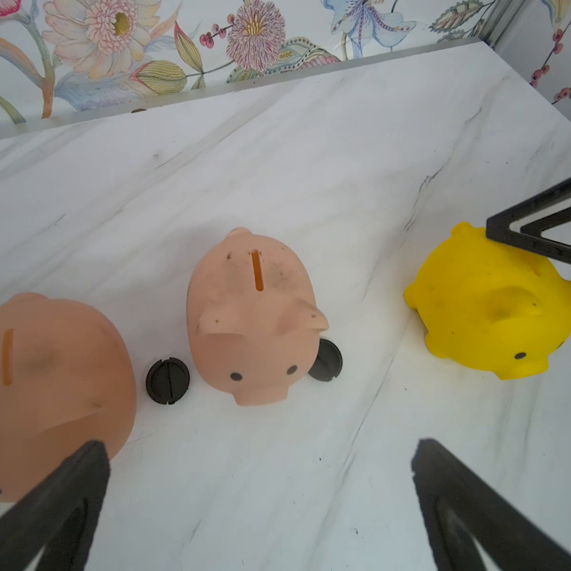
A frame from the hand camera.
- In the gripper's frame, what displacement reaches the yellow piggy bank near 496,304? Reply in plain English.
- The TCP reaches the yellow piggy bank near 496,304 after a tool-frame translation of 166 millimetres right, 30 millimetres down and 132 millimetres forward.
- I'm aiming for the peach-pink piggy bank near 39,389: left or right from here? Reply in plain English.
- The lateral correction needed for the peach-pink piggy bank near 39,389 is to the left.
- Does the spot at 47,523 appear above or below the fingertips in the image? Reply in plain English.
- In the image, the spot at 47,523 is below the fingertips.
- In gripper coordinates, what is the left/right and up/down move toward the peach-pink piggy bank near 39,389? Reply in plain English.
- The alignment correction needed for the peach-pink piggy bank near 39,389 in the end effector's frame is 118 millimetres left and 38 millimetres down.
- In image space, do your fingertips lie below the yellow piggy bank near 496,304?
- Yep.
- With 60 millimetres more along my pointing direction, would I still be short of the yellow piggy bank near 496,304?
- yep
